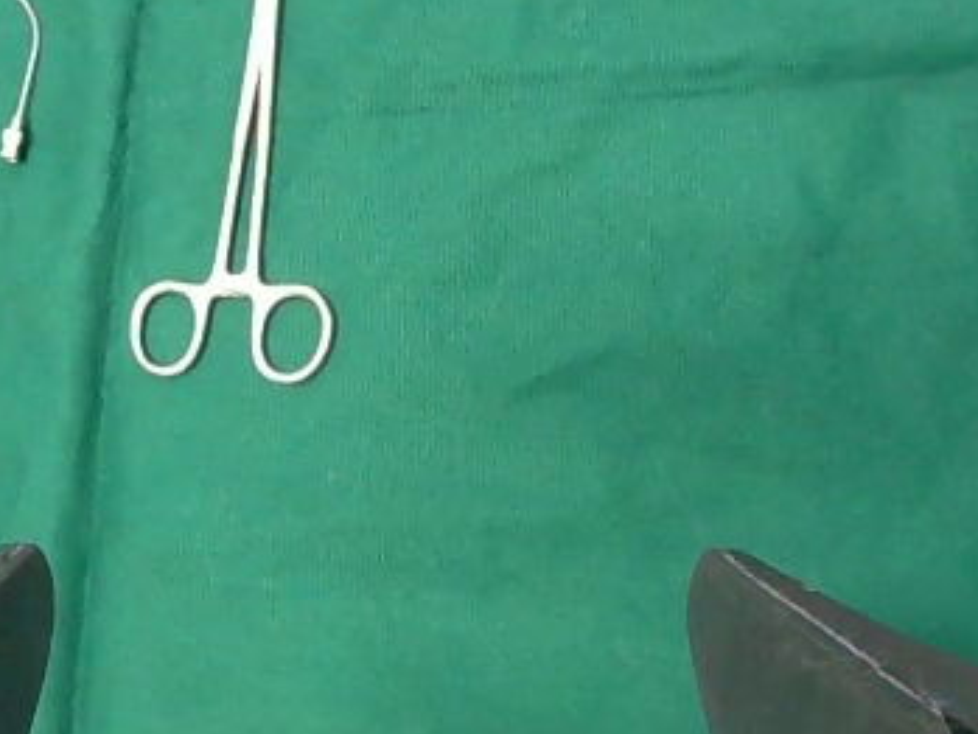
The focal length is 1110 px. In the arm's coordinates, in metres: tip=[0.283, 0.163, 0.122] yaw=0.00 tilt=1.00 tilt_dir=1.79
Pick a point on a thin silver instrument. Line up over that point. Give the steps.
Thin silver instrument: pixel (222, 281)
Where the gripper would land: (516, 541)
Offset right in the picture ~ -0.077 m
Offset up in the picture ~ 0.068 m
Picture right, in the arm's axes = (cos(yaw), sin(yaw)) = (cos(0.00), sin(0.00)) = (1.000, 0.000)
Picture up, in the arm's axes = (-sin(yaw), cos(yaw)) = (0.000, 1.000)
Move = offset right * picture right + offset up * picture up = -0.077 * (1.000, 0.000) + 0.068 * (0.000, 1.000) = (-0.077, 0.068) m
Goal = tip + move = (0.283, 0.163) + (-0.077, 0.068) = (0.206, 0.231) m
Length of the move = sqrt((-0.077)**2 + 0.068**2) = 0.103 m
Lined up before the move (within 0.02 m)? 0.103 >= 0.02, so no
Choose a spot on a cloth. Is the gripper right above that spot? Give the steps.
Cloth: pixel (777, 124)
Where the gripper would land: (516, 541)
Offset right in the picture ~ 0.063 m
Offset up in the picture ~ 0.098 m
Picture right, in the arm's axes = (cos(yaw), sin(yaw)) = (cos(0.00), sin(0.00)) = (1.000, 0.000)
Picture up, in the arm's axes = (-sin(yaw), cos(yaw)) = (0.000, 1.000)
Move = offset right * picture right + offset up * picture up = 0.063 * (1.000, 0.000) + 0.098 * (0.000, 1.000) = (0.063, 0.098) m
Goal = tip + move = (0.283, 0.163) + (0.063, 0.098) = (0.346, 0.261) m
Length of the move = sqrt(0.063**2 + 0.098**2) = 0.117 m
Lined up (within 0.02 m)? 0.117 >= 0.02, so no
